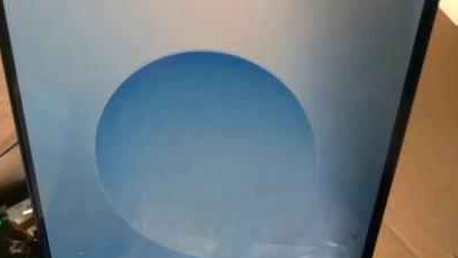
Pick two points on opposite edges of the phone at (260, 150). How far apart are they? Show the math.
Real span ≈ 7.6 cm
Opposite edges: (23, 150), (398, 150)
Apparent span = 398 - 23 = 375 px
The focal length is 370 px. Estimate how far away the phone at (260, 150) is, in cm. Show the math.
Depth = focal length * real span / apparent span = 370 * 7.6 / 375 = 7.5 cm
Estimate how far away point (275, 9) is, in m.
0.065
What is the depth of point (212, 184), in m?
0.078
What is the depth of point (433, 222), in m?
0.881
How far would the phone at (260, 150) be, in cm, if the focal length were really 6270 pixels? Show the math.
Depth = focal length * real span / apparent span = 6270 * 7.6 / 375 = 127.1 cm
